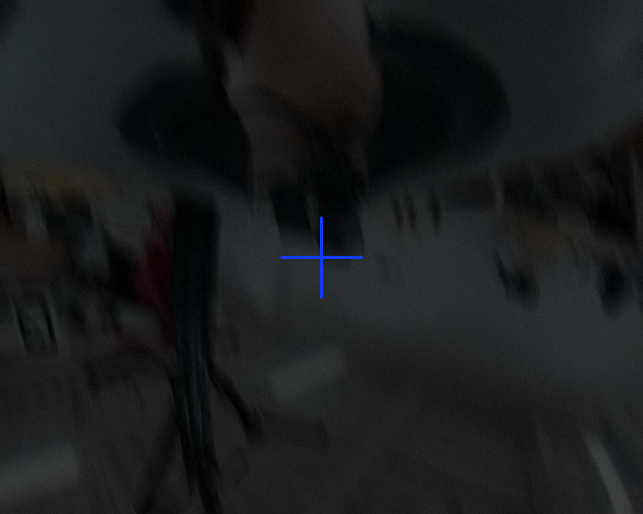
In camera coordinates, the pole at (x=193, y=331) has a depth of 0.7 feet.
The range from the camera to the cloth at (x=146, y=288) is 0.8 feet.
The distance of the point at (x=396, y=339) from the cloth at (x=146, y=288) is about 11.0 feet.
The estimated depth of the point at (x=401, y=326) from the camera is 10.2 feet.
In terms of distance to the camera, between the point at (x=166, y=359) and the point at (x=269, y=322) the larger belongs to the point at (x=269, y=322).
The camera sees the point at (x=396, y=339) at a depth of 10.2 feet.
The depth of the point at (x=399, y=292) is 10.4 feet.
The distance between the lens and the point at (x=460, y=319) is 8.8 feet.
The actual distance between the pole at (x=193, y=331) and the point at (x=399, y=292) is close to 10.6 feet.
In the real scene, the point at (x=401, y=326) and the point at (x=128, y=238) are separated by 18.5 feet, point to point.
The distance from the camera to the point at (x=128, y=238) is 14.1 feet.
